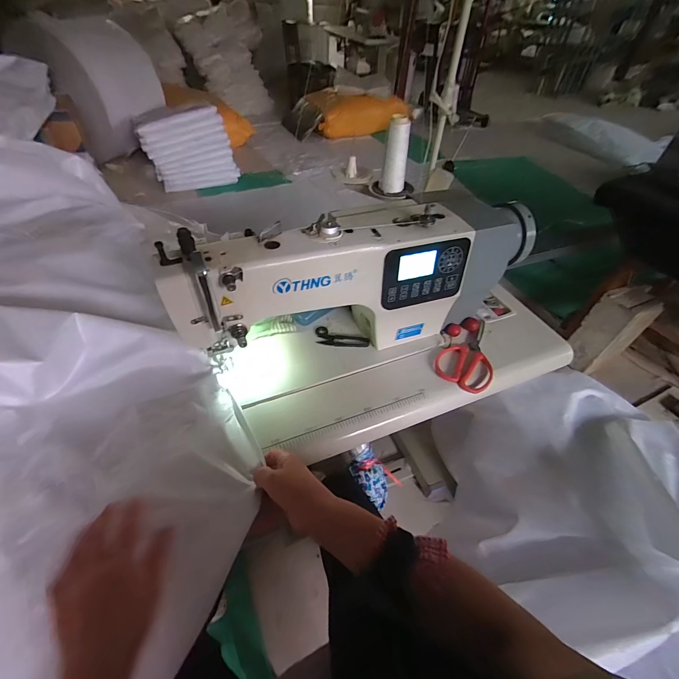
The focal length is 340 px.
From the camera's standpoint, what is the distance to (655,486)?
61.0cm

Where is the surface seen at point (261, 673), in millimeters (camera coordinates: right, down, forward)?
(-205, 880, 893)

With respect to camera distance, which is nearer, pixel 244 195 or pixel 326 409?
pixel 326 409

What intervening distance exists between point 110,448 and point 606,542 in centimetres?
84.2

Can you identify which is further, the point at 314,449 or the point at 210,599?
the point at 314,449

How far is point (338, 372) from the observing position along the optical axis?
24.67 inches

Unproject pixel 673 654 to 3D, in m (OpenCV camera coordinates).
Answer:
(0.507, 0.477, 0.513)

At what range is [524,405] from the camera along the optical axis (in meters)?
0.817

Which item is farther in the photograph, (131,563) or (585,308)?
(585,308)

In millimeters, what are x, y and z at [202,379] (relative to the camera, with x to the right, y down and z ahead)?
(-230, 67, 569)

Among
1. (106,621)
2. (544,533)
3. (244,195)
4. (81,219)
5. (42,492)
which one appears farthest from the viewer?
(244,195)

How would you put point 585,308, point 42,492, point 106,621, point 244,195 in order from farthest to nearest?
point 244,195 → point 585,308 → point 42,492 → point 106,621

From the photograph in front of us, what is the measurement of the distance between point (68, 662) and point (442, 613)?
0.346 metres

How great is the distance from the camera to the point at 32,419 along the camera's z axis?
47.6 cm

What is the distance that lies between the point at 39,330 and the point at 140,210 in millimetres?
1317

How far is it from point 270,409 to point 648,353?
74.65 inches

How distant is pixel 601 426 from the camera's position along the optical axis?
0.775 meters

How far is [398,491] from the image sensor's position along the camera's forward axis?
1.250 meters

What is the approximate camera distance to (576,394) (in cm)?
87.6

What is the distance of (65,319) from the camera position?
0.517 m

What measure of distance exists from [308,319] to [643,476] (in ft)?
2.316

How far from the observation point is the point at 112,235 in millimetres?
711

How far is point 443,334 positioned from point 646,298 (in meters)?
1.169
